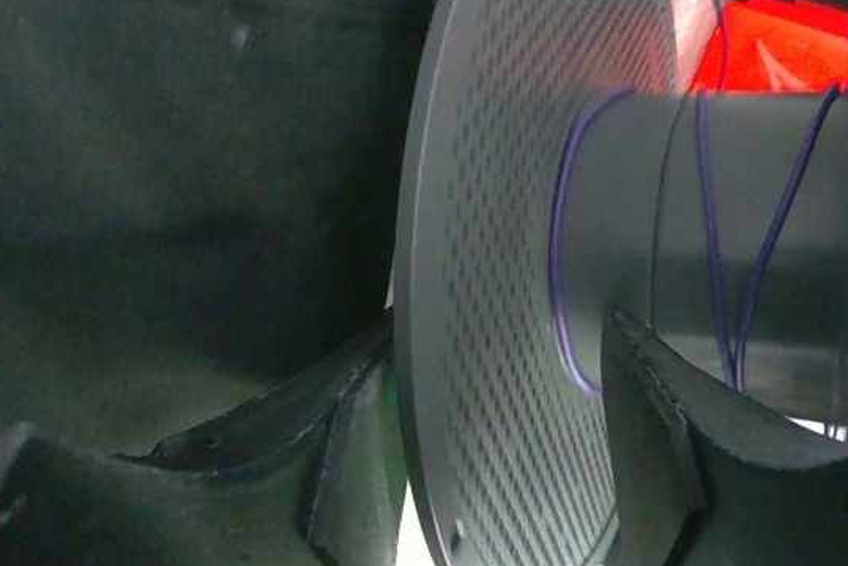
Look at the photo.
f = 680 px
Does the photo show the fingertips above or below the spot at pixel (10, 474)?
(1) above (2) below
(1) above
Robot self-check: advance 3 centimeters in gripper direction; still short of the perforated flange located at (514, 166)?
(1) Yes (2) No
(2) No
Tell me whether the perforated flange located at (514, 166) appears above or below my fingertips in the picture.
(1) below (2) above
(2) above
